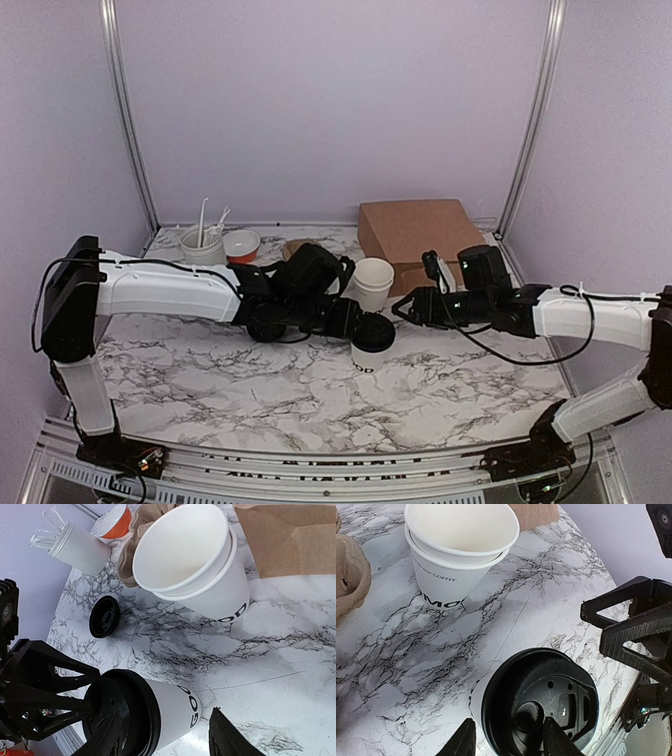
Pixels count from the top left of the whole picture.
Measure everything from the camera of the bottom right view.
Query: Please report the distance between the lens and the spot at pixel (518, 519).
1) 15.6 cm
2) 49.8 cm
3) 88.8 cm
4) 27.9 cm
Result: 4)
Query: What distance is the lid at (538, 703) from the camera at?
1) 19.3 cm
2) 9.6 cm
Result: 2)
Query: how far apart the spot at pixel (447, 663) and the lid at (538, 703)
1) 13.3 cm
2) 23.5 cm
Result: 1)
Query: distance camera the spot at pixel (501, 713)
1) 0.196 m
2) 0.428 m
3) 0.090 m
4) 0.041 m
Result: 3)
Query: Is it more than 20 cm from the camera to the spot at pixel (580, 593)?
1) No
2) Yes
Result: 2)
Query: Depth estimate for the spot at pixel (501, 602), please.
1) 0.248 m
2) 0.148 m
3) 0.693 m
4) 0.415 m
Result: 1)
